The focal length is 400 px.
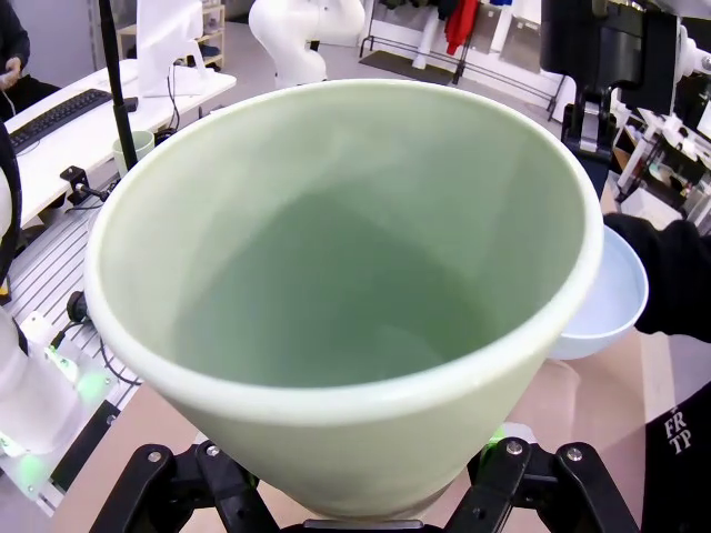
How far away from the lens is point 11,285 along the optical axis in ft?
1.878

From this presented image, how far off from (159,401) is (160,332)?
34.9 cm

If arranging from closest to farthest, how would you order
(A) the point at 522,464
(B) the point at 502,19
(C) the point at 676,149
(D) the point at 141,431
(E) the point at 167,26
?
1. (A) the point at 522,464
2. (D) the point at 141,431
3. (E) the point at 167,26
4. (C) the point at 676,149
5. (B) the point at 502,19

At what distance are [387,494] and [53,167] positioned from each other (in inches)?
39.39

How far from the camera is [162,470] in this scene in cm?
8.5

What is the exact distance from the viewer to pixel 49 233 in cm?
66.9

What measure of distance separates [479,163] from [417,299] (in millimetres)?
53

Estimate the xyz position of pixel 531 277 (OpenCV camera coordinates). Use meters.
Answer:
(0.040, -0.001, 0.087)

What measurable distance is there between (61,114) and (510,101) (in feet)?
12.142

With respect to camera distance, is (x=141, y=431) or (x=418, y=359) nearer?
(x=418, y=359)

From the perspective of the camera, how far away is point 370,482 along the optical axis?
6.4 centimetres

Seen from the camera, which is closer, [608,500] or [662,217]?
[608,500]

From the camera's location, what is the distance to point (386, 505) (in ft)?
0.266

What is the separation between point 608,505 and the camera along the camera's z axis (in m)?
0.067

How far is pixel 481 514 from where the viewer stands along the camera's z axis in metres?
0.075

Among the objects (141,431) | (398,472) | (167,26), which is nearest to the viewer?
(398,472)

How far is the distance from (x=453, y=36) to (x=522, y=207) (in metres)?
3.873

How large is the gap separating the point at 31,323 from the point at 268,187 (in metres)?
0.688

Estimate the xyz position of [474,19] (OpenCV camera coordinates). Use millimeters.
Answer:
(1079, -2399, 3070)

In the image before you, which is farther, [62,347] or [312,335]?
[62,347]

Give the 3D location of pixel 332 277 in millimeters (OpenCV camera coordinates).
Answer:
(-8, -1, 132)

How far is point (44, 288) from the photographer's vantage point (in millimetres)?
586

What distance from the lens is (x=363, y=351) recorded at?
148mm
